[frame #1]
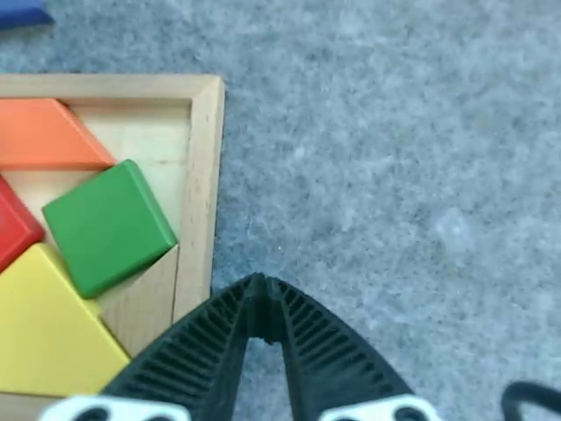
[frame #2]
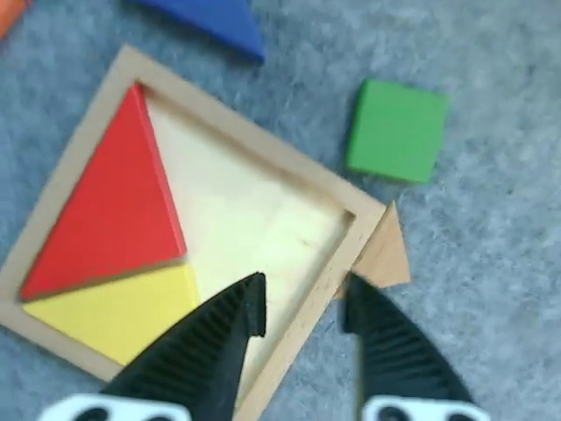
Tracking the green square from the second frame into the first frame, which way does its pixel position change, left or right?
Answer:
Left.
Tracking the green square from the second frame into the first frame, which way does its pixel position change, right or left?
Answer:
Left.
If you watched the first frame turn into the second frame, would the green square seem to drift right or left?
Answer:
Right.
